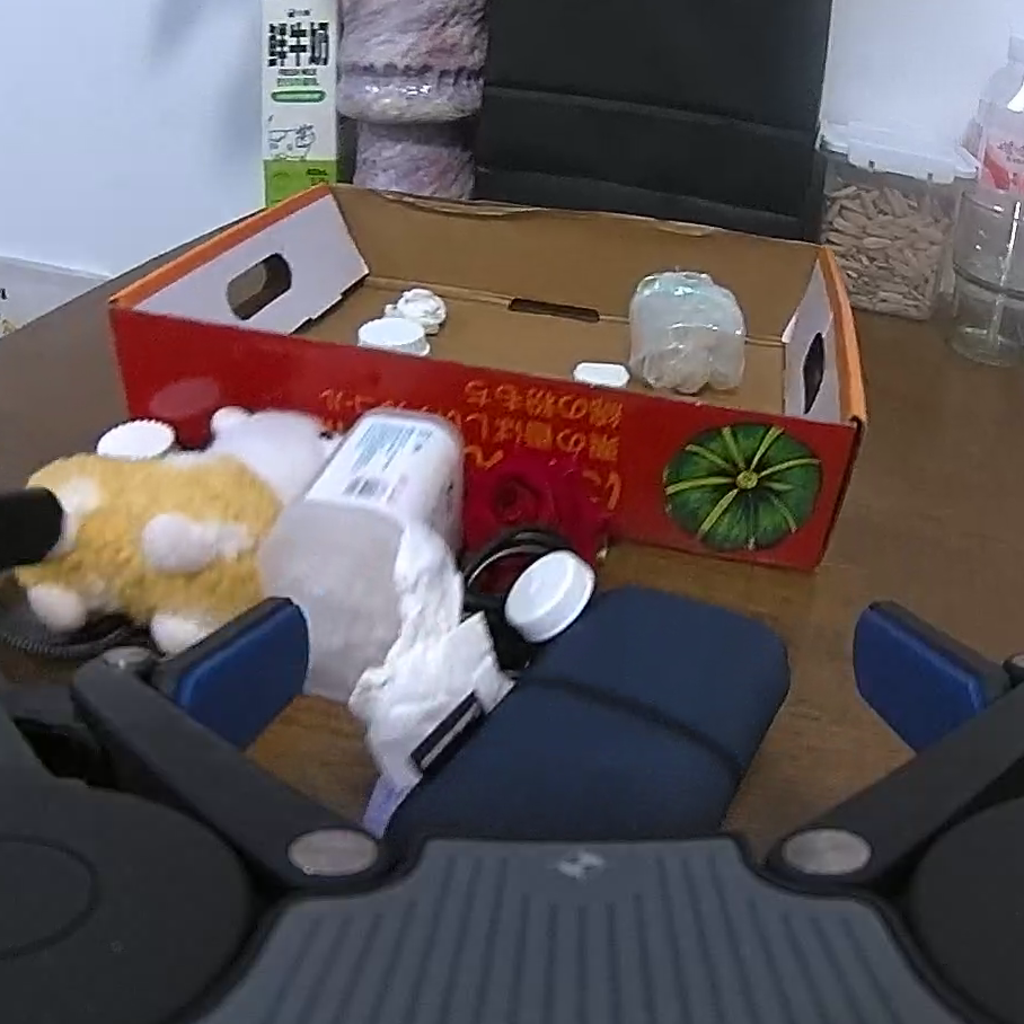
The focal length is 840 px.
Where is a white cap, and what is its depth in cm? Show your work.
Location: (549, 593)
Edge pixels: (516, 630), (581, 560)
Apparent size = √((581 - 516)² + (630 - 560)²) = 96 px
Actual size ≈ 3.1 cm
Distance = focal length · actual size / apparent size = 840 · 3.1 / 96 = 27.1 cm
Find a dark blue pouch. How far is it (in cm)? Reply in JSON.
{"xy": [640, 709], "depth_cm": 21.4}
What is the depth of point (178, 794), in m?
0.06
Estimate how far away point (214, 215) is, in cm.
88.3
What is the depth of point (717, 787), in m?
0.20
